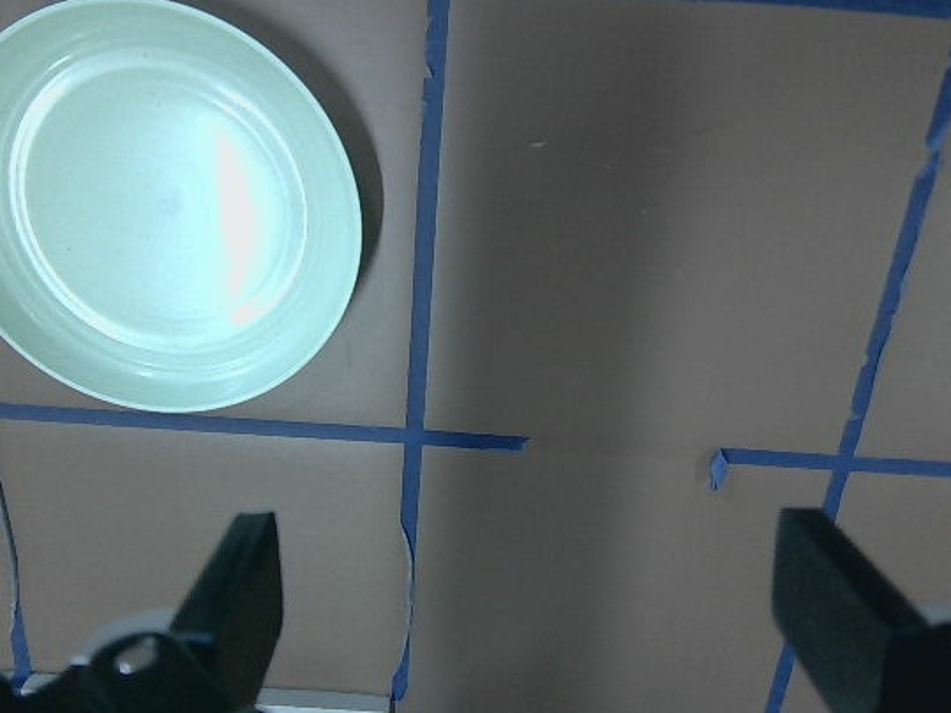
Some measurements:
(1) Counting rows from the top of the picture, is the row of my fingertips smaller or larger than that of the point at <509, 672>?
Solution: Smaller.
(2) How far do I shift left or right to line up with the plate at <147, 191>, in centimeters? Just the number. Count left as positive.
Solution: +17.0
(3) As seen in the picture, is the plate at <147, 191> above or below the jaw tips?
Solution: Above.
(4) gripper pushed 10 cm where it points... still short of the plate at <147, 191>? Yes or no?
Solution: Yes.
